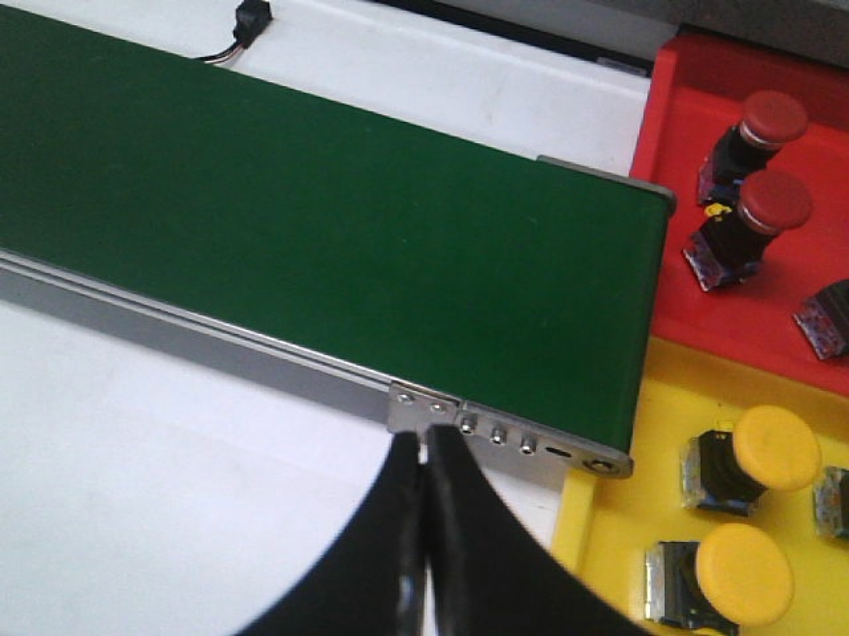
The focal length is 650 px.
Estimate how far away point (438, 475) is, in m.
0.094
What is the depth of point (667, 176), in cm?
45.2
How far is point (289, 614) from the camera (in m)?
0.064
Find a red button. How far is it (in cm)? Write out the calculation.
Pixel: (774, 115)
Edges: (743, 116), (807, 116)
Size in the image = 807 - 743 = 64 px
Physical size ≈ 3.5 cm
Depth = focal length × physical size / size in the image = 650 × 3.5 / 64 = 35.5 cm
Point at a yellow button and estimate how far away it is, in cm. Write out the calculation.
Pixel: (744, 575)
Edges: (713, 606), (775, 545)
Size in the image = √((775 - 713)² + (606 - 545)²) = 87 px
Physical size ≈ 3.6 cm
Depth = focal length × physical size / size in the image = 650 × 3.6 / 87 = 26.9 cm
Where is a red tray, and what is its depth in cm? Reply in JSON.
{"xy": [706, 73], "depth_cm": 47.8}
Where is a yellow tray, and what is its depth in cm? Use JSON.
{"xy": [697, 391], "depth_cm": 37.4}
